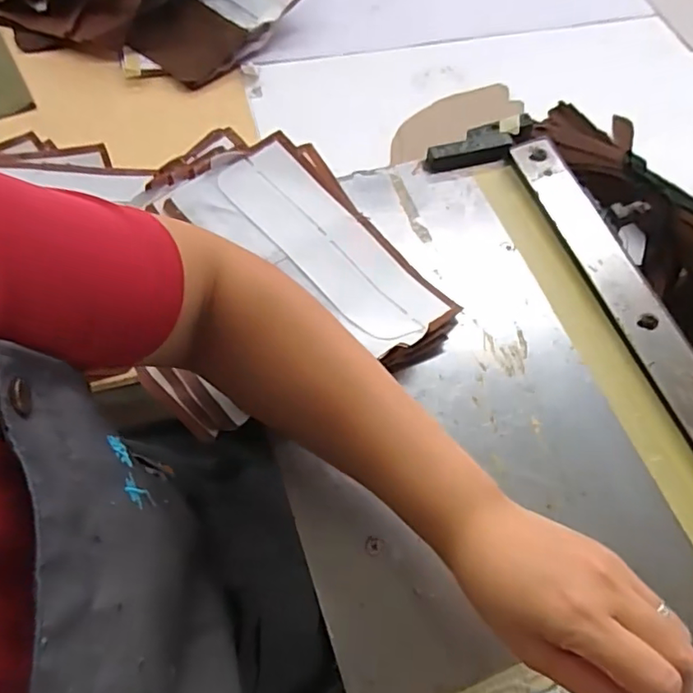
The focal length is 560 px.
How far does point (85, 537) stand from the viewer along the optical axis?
0.705ft

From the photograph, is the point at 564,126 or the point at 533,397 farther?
the point at 564,126

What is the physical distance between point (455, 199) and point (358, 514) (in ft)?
0.968

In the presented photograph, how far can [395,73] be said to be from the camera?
844 mm

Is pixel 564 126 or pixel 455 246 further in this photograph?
pixel 564 126

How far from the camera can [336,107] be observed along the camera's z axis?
0.854m

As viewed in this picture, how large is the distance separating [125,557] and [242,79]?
2.356 ft

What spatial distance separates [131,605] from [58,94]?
2.603 ft

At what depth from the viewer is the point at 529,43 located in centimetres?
90.4

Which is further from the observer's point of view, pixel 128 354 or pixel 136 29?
pixel 136 29

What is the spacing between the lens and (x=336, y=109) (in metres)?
0.855

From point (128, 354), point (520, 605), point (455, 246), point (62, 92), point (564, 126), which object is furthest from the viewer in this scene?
point (62, 92)

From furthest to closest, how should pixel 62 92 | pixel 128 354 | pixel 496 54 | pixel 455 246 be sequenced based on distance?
pixel 496 54 > pixel 62 92 > pixel 455 246 > pixel 128 354

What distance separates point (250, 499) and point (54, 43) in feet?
2.238

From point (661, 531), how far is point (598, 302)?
17.8 centimetres

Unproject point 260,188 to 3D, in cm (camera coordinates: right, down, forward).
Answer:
(-7.3, -13.2, 48.5)

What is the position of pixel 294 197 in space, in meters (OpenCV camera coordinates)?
(-0.044, -0.125, 0.484)

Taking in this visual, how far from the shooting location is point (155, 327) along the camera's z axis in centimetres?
27.6

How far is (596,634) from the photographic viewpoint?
8.46 inches

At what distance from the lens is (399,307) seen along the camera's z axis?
429 mm

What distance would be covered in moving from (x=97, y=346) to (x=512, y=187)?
393 mm

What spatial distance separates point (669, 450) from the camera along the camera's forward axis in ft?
1.288

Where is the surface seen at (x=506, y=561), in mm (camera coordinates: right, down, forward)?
(72, 97, 249)
